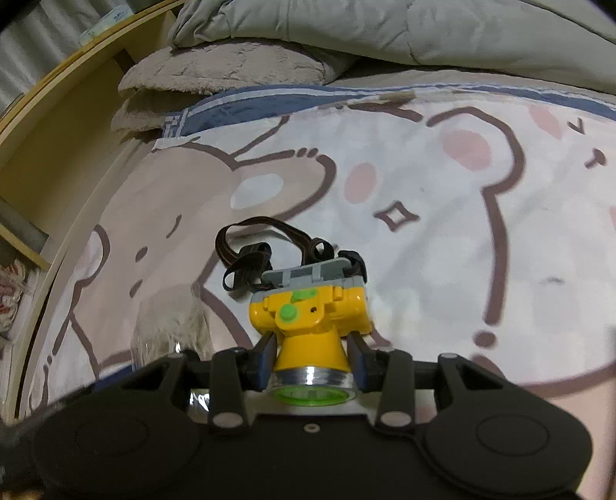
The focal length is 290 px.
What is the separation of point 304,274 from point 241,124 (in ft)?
1.00

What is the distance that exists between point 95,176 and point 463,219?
737 millimetres

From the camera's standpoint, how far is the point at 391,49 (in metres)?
0.34

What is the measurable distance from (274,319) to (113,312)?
23.5cm

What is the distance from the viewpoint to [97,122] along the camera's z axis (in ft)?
1.93

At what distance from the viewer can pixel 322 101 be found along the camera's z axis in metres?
0.33

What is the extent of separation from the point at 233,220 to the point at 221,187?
0.06 m

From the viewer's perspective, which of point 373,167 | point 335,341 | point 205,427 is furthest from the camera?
point 373,167

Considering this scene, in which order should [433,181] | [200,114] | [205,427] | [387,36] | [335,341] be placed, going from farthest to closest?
1. [200,114]
2. [387,36]
3. [433,181]
4. [335,341]
5. [205,427]

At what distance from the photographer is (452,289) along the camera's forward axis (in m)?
0.17

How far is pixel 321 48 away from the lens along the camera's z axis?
376mm

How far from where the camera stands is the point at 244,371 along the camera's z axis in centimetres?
9.3

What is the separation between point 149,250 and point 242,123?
213 millimetres

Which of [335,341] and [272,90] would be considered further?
[272,90]

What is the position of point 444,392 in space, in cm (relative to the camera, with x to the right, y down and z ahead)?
(3.8, 3.7, 7.3)

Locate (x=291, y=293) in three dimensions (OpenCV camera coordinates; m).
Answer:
(-0.011, 0.013, 0.142)

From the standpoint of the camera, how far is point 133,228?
32.7 cm

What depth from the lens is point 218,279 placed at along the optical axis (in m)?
0.25

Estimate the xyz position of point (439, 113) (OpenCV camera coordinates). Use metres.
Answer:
(0.123, -0.151, 0.233)

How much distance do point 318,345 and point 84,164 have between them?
2.837 feet

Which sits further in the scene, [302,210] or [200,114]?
[200,114]

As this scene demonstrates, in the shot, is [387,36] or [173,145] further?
[173,145]

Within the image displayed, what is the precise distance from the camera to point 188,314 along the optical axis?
0.22 metres
